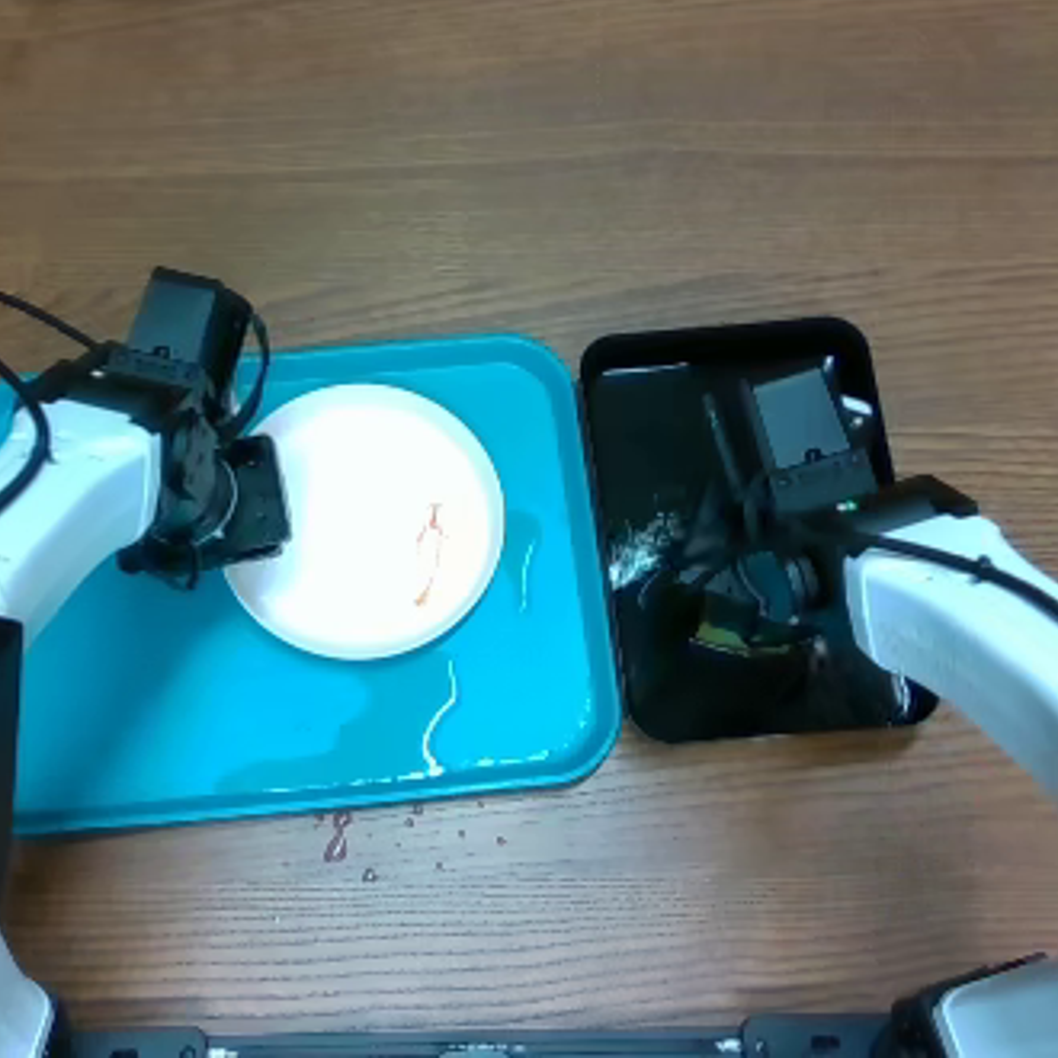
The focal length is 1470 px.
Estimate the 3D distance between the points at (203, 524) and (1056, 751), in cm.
43.9
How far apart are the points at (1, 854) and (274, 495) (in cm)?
35.4
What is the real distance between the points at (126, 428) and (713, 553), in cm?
36.8
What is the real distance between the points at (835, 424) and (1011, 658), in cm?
20.2
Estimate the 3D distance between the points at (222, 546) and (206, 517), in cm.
4.8
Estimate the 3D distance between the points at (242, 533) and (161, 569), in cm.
5.0
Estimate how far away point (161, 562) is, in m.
0.84
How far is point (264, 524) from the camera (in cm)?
83.2
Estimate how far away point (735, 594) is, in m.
0.83
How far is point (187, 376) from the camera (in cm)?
73.0
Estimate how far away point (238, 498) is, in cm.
83.1
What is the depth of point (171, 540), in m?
0.80
